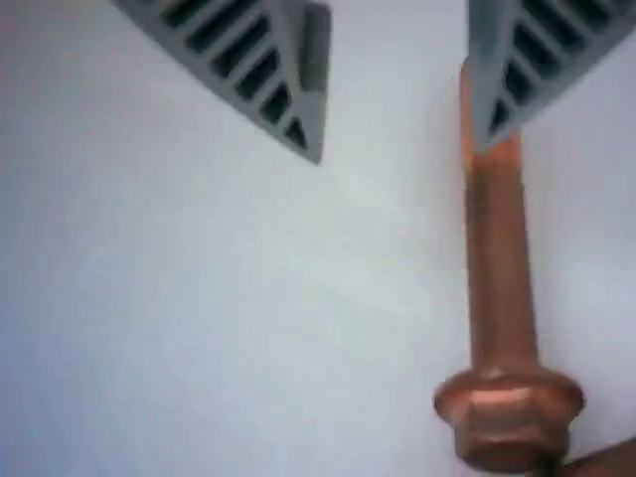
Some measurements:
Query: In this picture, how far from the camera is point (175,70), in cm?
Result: That's 17 cm.
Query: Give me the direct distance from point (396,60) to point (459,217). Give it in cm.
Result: About 6 cm.
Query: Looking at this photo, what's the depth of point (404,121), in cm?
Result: Maybe 17 cm.
